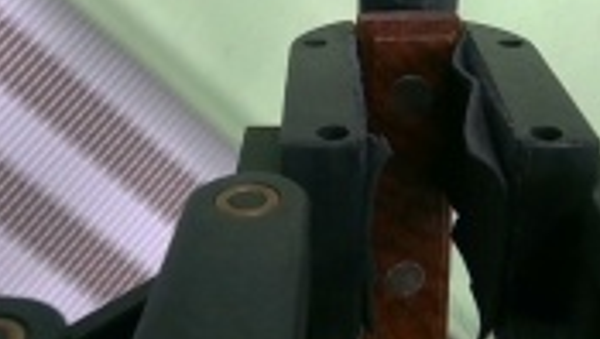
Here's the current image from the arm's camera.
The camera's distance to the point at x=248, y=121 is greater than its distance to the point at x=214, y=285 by 10 centimetres.
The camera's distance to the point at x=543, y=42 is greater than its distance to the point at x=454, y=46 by 9 centimetres.
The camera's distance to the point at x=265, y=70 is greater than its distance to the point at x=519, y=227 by 9 centimetres.
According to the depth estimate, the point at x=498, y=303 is 8 centimetres from the camera.
